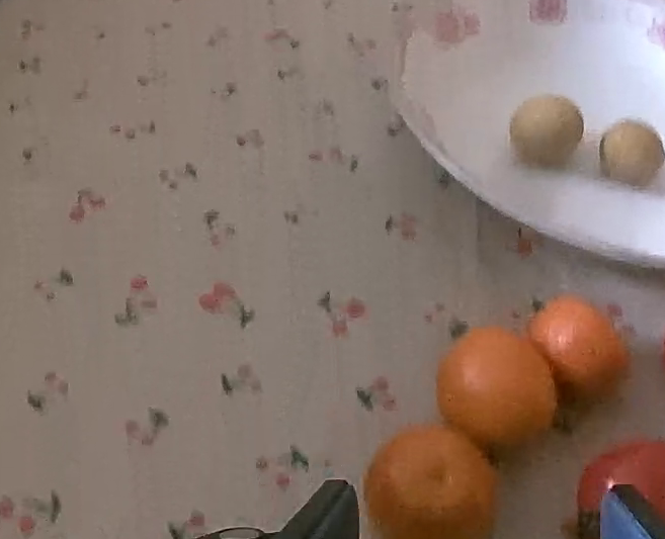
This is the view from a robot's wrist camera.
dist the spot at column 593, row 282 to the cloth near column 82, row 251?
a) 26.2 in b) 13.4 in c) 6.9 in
c
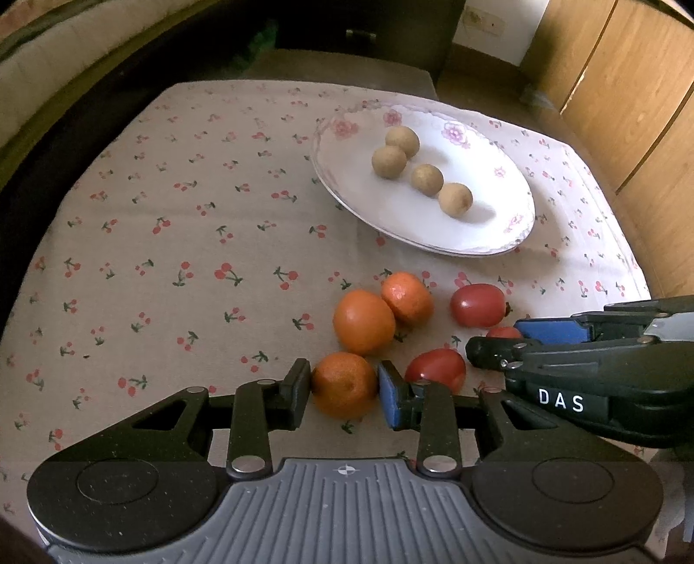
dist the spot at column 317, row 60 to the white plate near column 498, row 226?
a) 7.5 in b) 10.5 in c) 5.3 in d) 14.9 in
d
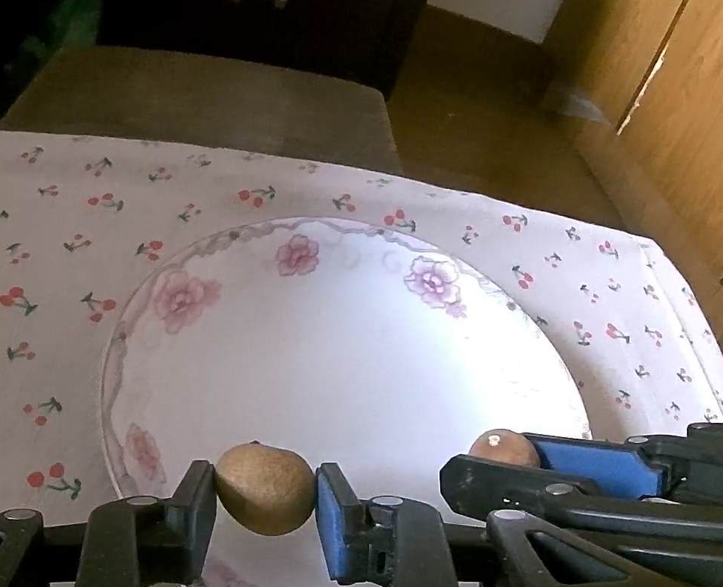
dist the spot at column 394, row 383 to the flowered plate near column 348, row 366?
0.8 in
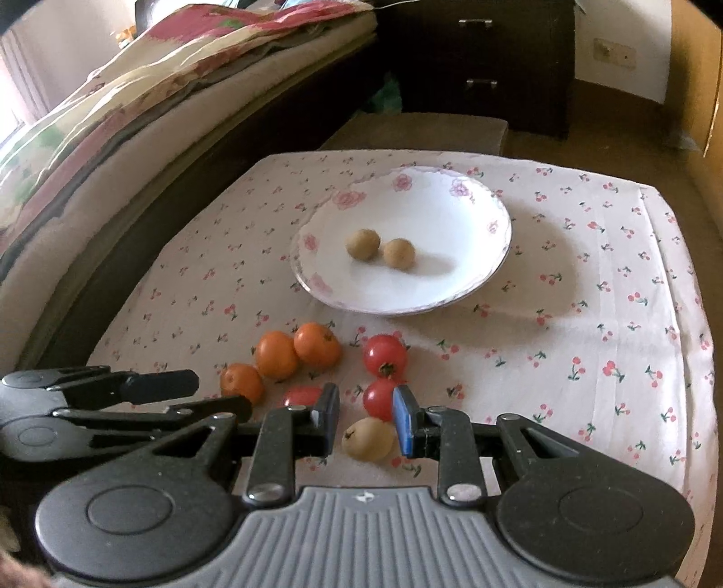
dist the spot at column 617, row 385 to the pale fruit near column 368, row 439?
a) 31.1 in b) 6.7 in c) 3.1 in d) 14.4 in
b
